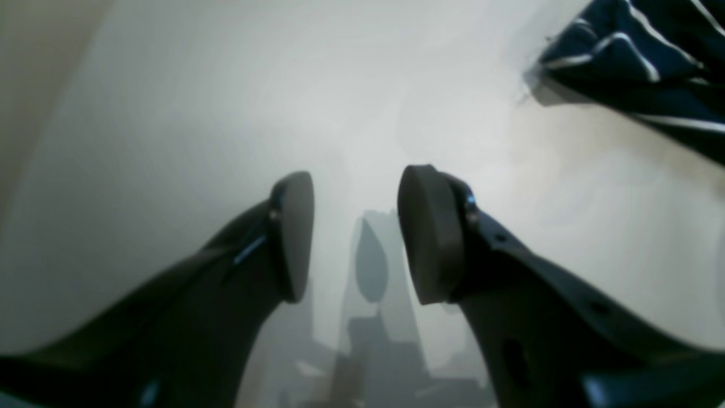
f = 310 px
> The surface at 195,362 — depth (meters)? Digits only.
0.06
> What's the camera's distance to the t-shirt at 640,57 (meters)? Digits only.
0.14
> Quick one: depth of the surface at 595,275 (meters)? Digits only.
0.14
